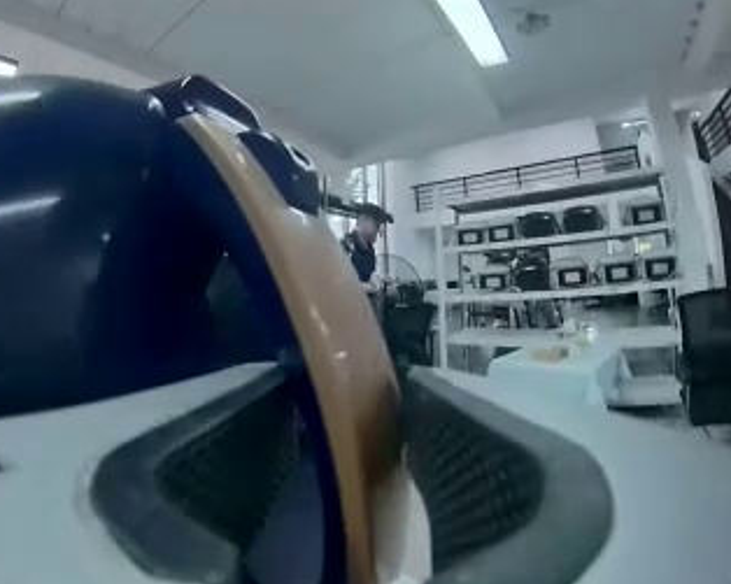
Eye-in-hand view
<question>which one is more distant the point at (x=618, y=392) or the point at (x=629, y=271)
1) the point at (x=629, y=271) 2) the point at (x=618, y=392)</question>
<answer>1</answer>
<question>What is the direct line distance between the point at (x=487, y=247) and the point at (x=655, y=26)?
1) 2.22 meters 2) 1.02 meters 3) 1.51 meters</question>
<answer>1</answer>
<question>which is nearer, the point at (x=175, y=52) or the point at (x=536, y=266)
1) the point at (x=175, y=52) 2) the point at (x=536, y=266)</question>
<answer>1</answer>
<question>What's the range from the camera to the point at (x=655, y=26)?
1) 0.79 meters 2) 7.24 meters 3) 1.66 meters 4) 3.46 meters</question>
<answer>3</answer>
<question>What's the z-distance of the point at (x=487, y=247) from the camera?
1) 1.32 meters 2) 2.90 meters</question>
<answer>2</answer>
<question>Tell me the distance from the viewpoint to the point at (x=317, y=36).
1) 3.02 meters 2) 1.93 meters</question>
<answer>2</answer>
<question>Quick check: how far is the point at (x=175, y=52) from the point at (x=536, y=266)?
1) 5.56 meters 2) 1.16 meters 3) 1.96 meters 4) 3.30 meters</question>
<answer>4</answer>
